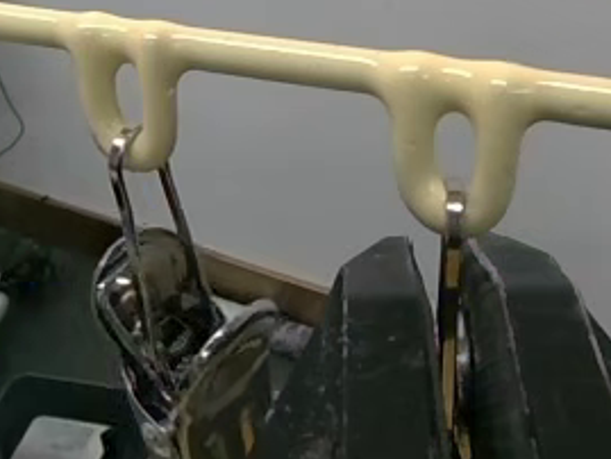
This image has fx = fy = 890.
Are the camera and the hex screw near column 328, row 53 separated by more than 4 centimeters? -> I don't see the hex screw anywhere in the frame.
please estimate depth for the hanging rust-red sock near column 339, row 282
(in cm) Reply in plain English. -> I don't see a hanging rust-red sock.
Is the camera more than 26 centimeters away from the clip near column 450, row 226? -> No
